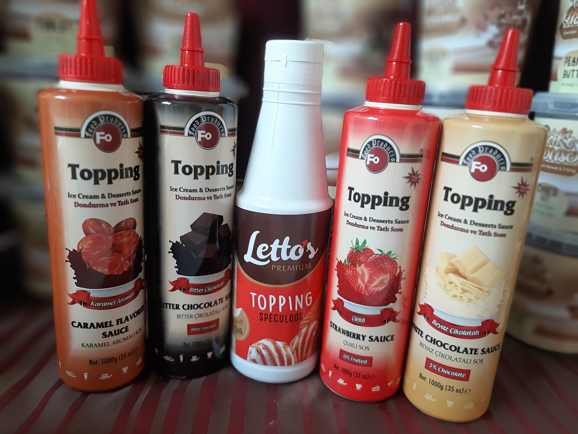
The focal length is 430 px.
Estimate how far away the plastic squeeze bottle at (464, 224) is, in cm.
33.3
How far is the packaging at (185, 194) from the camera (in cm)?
35.1
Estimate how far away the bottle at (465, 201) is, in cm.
33.3
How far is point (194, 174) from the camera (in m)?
0.32
